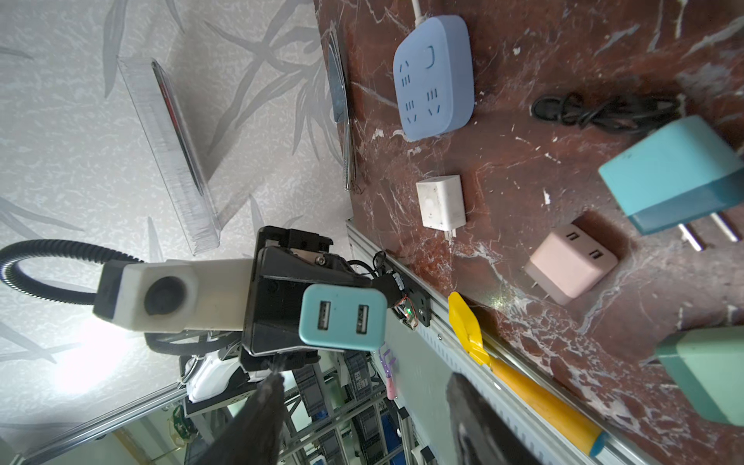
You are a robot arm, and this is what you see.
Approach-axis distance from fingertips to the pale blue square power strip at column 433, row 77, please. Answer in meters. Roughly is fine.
Around 0.23 meters to go.

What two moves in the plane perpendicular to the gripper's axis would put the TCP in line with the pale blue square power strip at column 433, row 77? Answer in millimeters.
You'd move 67 millimeters right and 102 millimeters up.

